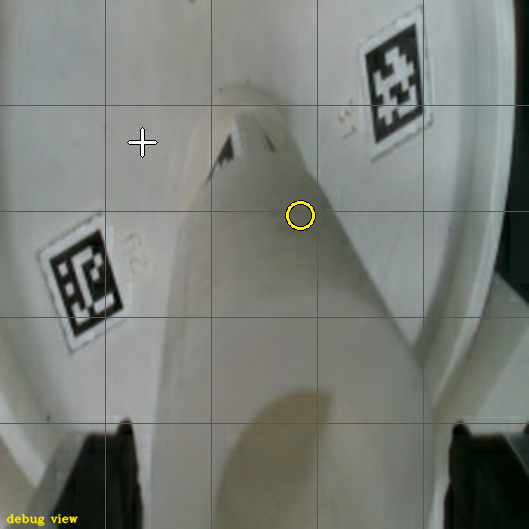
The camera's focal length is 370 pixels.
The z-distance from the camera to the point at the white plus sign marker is 13.3cm.
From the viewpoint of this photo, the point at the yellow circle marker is 6.1cm away.
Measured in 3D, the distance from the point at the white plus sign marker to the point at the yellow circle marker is 9.0cm.
